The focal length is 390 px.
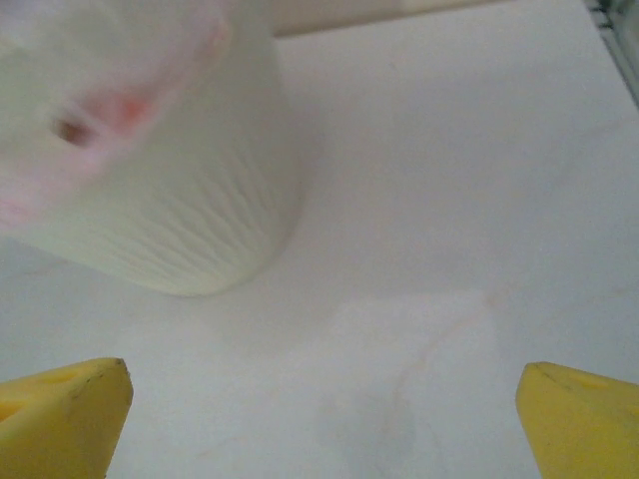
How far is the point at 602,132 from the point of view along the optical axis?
408mm

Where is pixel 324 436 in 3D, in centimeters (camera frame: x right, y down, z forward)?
(0.6, 16.7, 33.2)

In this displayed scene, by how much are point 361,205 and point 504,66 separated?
24.4 cm

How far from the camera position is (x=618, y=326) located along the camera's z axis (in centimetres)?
33.6

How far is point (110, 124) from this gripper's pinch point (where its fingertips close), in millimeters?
125

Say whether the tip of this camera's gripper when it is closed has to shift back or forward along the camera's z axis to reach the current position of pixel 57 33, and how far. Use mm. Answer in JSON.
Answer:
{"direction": "forward", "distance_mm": 25}

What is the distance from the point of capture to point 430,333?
13.89 inches

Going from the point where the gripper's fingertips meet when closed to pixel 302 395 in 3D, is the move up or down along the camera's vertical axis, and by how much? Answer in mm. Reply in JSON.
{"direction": "down", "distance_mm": 105}

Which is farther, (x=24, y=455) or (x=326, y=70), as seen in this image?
(x=326, y=70)

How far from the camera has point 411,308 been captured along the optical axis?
36.3 centimetres

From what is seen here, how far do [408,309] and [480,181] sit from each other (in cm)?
15.6

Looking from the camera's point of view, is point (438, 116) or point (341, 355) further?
point (438, 116)

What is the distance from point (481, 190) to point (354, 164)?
134 millimetres

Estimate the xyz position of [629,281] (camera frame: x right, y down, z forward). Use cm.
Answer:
(28.0, 3.8, 34.9)

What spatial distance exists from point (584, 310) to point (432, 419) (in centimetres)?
16.6

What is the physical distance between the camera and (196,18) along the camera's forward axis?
0.466ft

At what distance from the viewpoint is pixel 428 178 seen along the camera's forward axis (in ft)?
1.351

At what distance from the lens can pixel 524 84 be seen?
17.42 inches

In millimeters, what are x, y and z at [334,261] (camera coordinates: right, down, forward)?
(17, 22, 389)

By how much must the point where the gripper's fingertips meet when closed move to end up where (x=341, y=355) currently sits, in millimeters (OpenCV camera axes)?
(21, 71, 261)

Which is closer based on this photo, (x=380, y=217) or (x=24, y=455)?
(x=24, y=455)

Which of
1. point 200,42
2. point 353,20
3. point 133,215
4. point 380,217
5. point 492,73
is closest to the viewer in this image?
point 200,42

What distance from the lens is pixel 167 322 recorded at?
1.269 ft

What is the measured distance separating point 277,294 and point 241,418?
115 millimetres

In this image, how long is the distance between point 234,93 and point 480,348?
0.958ft

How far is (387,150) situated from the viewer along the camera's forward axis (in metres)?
0.431

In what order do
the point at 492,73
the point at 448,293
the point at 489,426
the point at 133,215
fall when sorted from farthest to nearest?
the point at 492,73, the point at 448,293, the point at 489,426, the point at 133,215
